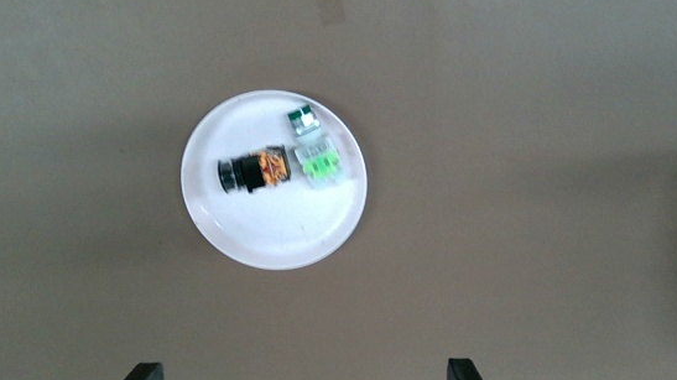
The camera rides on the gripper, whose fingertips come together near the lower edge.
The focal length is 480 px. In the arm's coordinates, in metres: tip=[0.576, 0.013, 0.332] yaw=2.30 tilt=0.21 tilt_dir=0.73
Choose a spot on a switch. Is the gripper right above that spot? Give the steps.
Switch: at (251, 171)
Going straight down, the gripper lands at: (327, 159)
Gap right in the picture ~ -0.074 m
Gap up in the picture ~ -0.011 m
Picture right, in the arm's axes = (cos(yaw), sin(yaw)) = (cos(2.30), sin(2.30)) = (-0.666, 0.746)
Picture up, in the arm's axes = (-sin(yaw), cos(yaw)) = (-0.746, -0.666)
Move = gap right * picture right + gap up * picture up = -0.074 * (-0.666, 0.746) + (-0.011) * (-0.746, -0.666) = (0.057, -0.048) m
Target = tip + move = (0.576, 0.013) + (0.057, -0.048) = (0.633, -0.035) m
Distance to move = sqrt(0.057**2 + (-0.048)**2) = 0.075 m
Lined up (within 0.02 m)? 0.075 >= 0.02, so no
